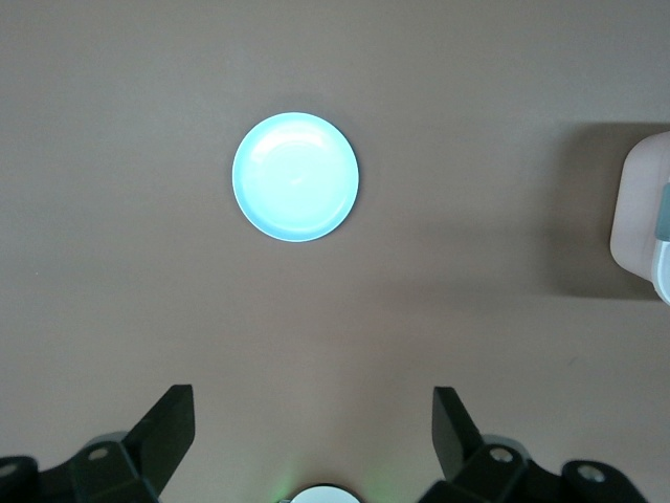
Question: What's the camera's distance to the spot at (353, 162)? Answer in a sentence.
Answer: The camera is separated from the spot at (353, 162) by 58.2 cm.

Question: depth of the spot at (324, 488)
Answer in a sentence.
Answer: The distance between the lens and the spot at (324, 488) is 70.9 cm.

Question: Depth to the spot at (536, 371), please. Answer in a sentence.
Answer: The spot at (536, 371) has a depth from the camera of 65.0 cm.

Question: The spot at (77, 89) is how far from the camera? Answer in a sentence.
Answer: The spot at (77, 89) has a depth from the camera of 59.8 cm.

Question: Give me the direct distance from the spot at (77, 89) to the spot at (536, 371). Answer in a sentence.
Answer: As the crow flies, the spot at (77, 89) to the spot at (536, 371) is 83.0 cm.

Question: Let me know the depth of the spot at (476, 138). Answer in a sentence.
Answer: The distance between the camera and the spot at (476, 138) comes out to 57.9 cm.

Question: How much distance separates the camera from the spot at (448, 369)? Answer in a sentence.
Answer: The image puts the spot at (448, 369) at a depth of 65.8 cm.

